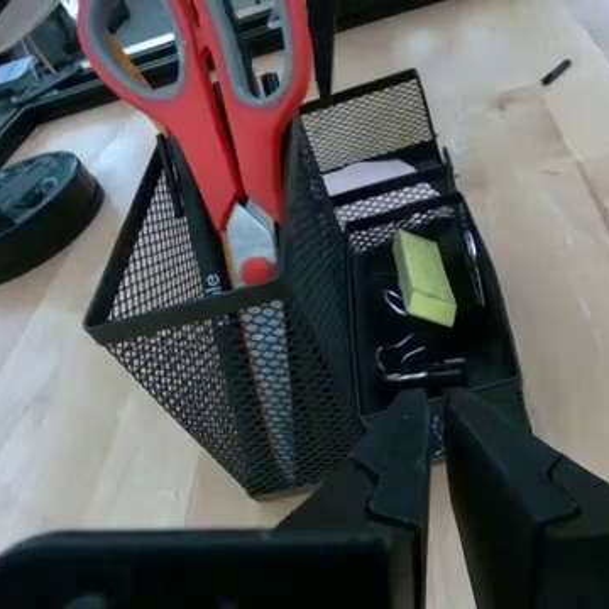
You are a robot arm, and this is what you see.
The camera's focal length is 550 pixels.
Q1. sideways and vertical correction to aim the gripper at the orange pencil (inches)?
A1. left by 3.9 inches; up by 3.0 inches

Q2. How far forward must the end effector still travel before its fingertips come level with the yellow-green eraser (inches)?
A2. roughly 4.2 inches

